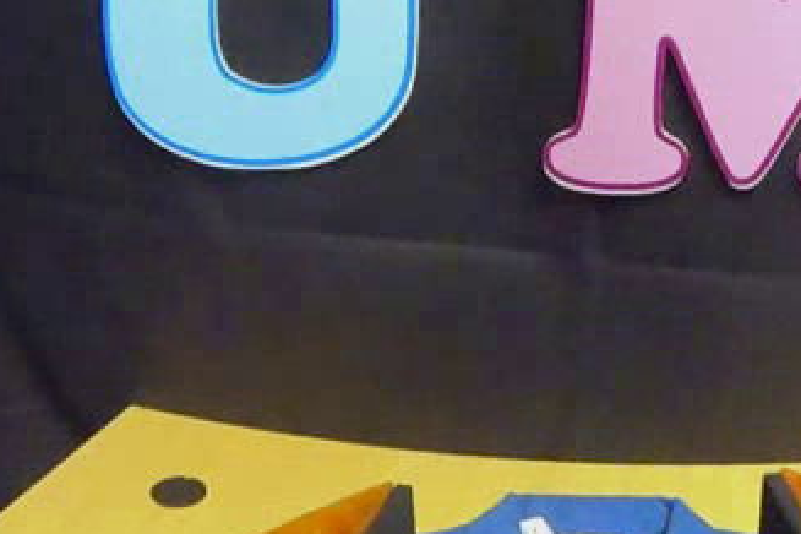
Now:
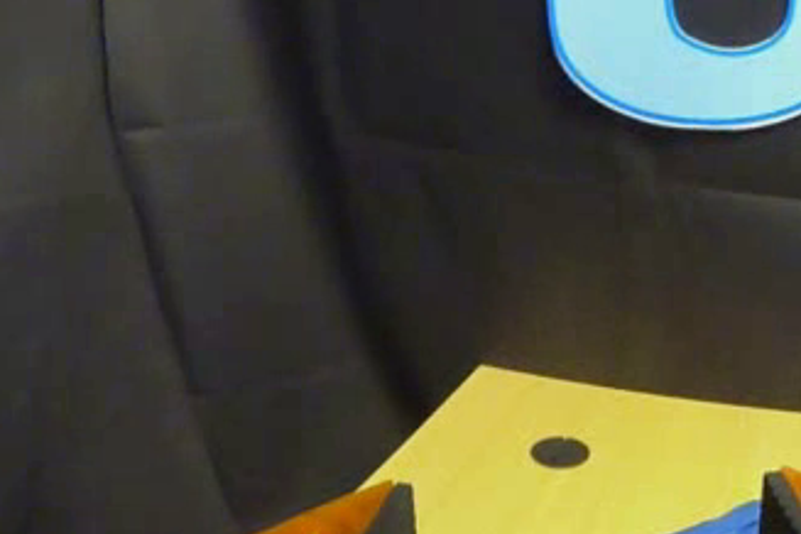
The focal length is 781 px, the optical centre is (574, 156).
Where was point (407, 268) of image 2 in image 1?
[44, 312]
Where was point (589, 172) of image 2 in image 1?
[171, 215]
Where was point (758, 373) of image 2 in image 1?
[376, 414]
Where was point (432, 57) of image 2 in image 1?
[27, 105]
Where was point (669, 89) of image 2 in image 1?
[223, 130]
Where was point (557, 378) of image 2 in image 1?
[197, 418]
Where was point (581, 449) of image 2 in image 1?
[199, 489]
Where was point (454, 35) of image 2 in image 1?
[42, 83]
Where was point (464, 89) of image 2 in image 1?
[55, 136]
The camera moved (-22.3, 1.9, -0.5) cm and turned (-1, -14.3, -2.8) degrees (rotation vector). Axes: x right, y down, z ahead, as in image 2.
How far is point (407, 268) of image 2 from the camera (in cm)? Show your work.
Same point in image 1: (44, 312)
Lens distortion: too large to triangulate
Depth by eye: about 85.4 cm
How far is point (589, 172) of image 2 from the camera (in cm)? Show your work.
Same point in image 1: (171, 215)
Lens distortion: too large to triangulate
Depth by eye: about 74.9 cm
